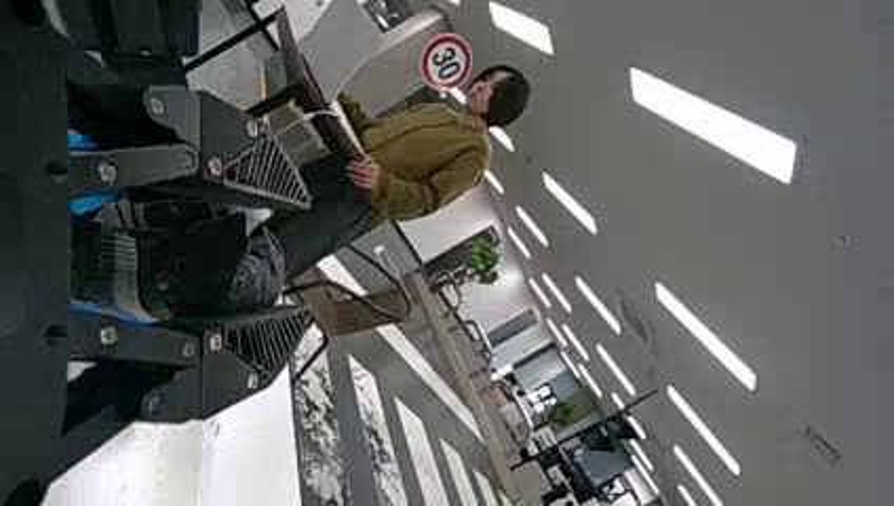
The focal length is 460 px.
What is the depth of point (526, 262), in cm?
865.7
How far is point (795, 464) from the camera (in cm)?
396.5
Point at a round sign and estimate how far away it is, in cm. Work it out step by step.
Location: (448, 49)
Endpoints: (422, 62), (471, 62)
Span in the image = 471 - 422 = 49 px
Real span ≈ 42.0 cm
Depth = focal length × real span / span in the image = 460 × 42.0 / 49 = 394.3 cm
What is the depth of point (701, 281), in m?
3.83
